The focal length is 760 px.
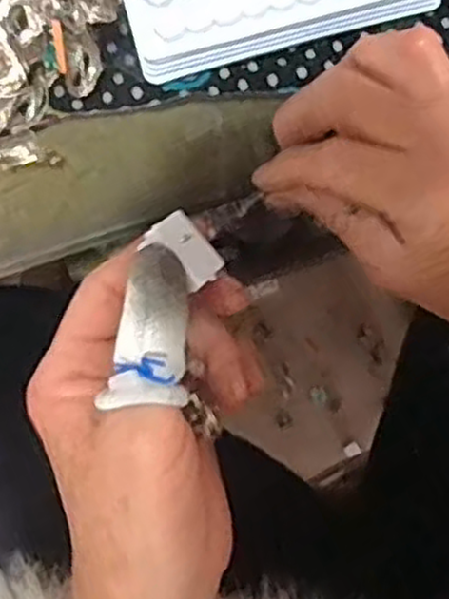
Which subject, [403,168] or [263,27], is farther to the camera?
[263,27]

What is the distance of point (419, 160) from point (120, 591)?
172mm

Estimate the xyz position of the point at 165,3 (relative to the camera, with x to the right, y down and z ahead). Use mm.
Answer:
(-24, -118, 291)

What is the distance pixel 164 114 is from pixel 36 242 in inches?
2.95

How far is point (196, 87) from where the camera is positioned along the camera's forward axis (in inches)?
12.37

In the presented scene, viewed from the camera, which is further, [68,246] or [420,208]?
[68,246]

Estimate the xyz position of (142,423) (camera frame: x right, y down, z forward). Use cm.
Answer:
(-2.6, 3.8, 25.1)

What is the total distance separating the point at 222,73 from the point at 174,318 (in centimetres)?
11.5

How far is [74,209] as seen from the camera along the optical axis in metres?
0.31

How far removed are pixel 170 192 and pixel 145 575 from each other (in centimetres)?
14.2

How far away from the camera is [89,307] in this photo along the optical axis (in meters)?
0.28

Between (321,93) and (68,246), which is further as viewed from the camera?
(68,246)

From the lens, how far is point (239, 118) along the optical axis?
1.031 feet

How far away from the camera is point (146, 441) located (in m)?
0.25

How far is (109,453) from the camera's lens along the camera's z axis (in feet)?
0.82

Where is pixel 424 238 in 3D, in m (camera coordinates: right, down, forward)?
(0.069, -0.021, 0.261)

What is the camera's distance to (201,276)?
0.894 ft

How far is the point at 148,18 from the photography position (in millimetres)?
291

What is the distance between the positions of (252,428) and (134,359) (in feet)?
2.44

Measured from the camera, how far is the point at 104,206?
31.3 centimetres

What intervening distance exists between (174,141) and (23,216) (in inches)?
2.75
